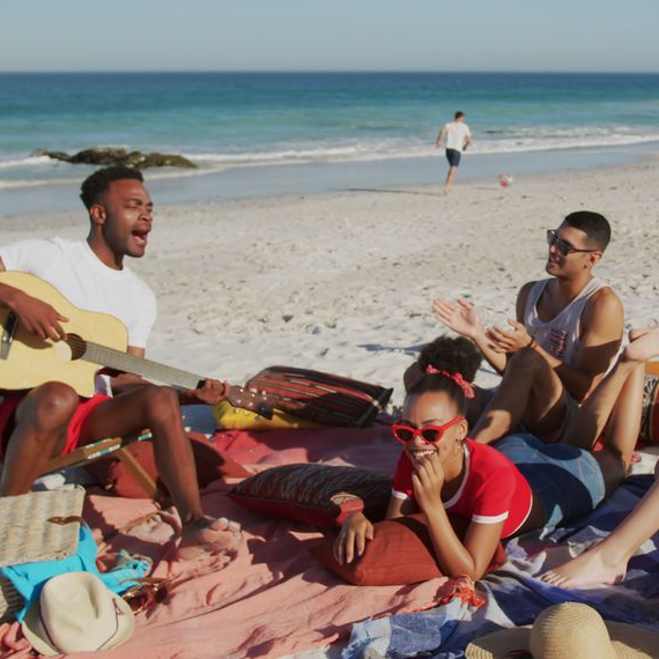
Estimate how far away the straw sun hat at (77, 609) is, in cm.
287.5
